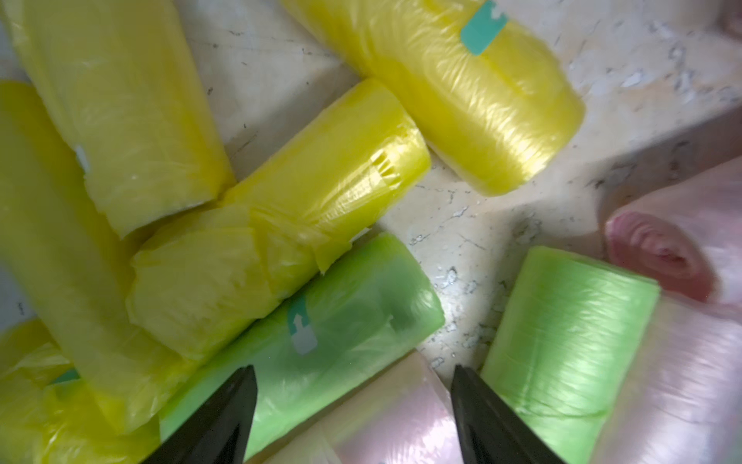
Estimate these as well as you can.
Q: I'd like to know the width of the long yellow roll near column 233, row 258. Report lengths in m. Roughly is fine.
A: roughly 0.04 metres
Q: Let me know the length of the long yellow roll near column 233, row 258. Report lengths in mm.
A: Around 126 millimetres, longest side.
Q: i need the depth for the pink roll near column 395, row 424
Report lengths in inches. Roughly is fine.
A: About 5 inches.
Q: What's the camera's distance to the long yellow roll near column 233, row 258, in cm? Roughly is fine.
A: Looks like 10 centimetres.
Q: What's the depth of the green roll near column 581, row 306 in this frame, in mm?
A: The camera is 106 millimetres from the green roll near column 581, row 306.
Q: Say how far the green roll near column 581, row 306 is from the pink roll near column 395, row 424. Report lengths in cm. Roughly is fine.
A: ~9 centimetres
